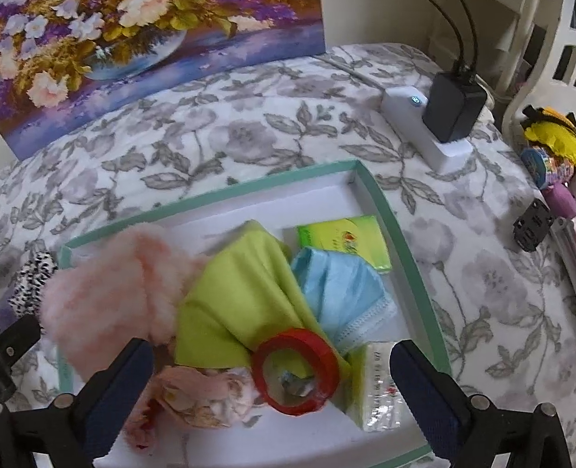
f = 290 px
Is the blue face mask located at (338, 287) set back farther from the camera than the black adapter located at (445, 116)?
nope
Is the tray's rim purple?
No, the tray's rim is green.
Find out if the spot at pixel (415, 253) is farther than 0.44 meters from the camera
nope
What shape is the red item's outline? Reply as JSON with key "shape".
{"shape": "round"}
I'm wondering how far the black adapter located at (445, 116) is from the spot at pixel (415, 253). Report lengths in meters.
approx. 0.133 meters
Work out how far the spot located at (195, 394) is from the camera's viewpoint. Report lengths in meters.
approx. 0.144 meters
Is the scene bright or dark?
The scene is brightly and fairly evenly lit.
